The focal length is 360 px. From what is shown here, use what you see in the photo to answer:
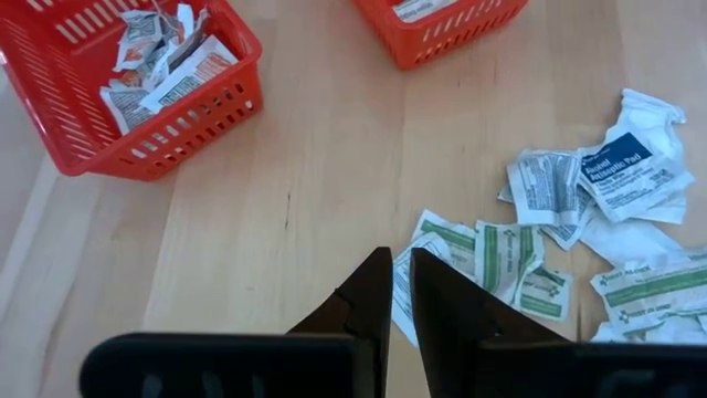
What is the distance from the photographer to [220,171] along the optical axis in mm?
227

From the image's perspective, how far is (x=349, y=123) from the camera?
0.237 m

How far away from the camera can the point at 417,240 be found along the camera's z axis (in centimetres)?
20.5

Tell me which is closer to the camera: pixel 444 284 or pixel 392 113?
pixel 444 284

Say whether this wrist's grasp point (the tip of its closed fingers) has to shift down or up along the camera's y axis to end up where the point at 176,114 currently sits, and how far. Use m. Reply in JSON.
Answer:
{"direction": "up", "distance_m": 0.064}

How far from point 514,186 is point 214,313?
18.7cm

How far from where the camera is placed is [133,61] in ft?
0.771

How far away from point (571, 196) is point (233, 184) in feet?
0.655

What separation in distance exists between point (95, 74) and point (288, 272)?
0.639ft

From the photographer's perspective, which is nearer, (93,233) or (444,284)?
(444,284)

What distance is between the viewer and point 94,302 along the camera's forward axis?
0.667ft

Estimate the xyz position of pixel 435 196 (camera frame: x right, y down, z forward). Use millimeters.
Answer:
(47, -4, 215)

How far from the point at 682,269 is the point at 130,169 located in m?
0.308

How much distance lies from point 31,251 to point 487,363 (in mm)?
271

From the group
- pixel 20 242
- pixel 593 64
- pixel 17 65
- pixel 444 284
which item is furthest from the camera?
pixel 593 64

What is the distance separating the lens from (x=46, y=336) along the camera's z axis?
7.79 inches

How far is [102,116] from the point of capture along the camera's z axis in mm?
228

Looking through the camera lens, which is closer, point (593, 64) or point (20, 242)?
point (20, 242)

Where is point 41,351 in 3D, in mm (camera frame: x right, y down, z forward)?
(-174, 82, 195)

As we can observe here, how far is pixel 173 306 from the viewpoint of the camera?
0.664ft

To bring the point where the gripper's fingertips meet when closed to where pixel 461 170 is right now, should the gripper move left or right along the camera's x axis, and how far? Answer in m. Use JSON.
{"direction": "right", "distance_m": 0.054}

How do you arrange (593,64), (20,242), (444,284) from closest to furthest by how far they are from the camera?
1. (444,284)
2. (20,242)
3. (593,64)

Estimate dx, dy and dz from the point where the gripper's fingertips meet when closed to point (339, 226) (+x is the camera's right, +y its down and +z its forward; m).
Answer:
(-0.020, -0.005, 0.106)

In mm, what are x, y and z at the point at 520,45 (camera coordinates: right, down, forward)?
(116, -111, 250)

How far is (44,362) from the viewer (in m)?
0.193

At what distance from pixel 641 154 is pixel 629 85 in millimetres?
68

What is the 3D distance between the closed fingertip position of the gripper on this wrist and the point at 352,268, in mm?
101
